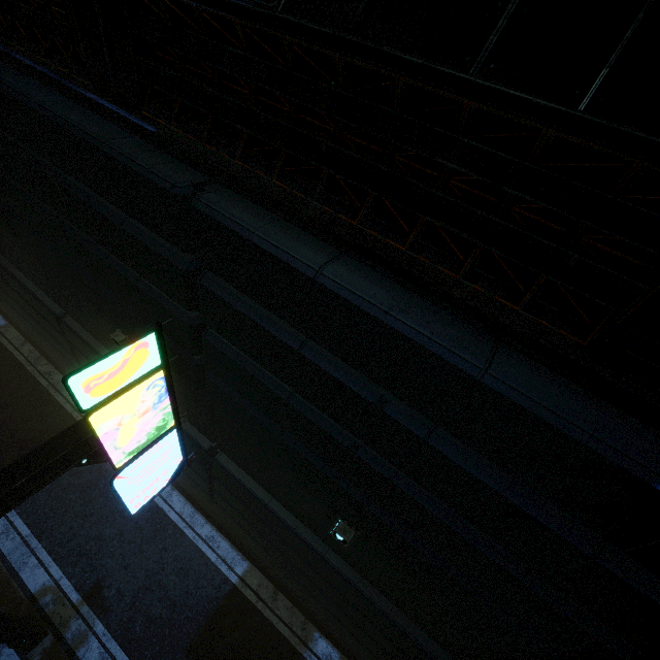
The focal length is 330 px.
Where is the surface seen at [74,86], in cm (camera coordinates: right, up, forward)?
(-325, 310, 420)

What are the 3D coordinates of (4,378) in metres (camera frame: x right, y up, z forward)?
(-13.36, -2.01, 13.55)

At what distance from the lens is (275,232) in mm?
3055

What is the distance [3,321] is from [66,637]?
1357 centimetres

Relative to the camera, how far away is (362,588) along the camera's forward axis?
6.26 meters

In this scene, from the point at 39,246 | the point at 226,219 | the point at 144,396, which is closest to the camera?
the point at 226,219

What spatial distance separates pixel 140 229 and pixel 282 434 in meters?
3.33

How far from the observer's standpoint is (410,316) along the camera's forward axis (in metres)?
2.60

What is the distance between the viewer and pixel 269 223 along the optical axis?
3150 mm

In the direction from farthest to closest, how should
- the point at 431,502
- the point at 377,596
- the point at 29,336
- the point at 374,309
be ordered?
the point at 29,336 > the point at 377,596 > the point at 431,502 > the point at 374,309

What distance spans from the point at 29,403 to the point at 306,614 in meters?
13.0

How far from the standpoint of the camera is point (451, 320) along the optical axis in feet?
8.77

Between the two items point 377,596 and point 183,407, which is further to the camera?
point 183,407

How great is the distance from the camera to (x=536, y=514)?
274 cm

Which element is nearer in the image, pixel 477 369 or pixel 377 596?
pixel 477 369

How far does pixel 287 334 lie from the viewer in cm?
353

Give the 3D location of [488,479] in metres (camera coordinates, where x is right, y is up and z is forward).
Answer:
(1.37, -1.29, 2.86)

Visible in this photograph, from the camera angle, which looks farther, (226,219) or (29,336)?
(29,336)

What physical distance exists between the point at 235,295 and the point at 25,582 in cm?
1241

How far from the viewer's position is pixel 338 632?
9.52m

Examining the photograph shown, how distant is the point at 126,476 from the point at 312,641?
332 inches

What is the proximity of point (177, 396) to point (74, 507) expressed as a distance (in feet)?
26.0

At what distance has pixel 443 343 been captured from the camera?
2480 mm
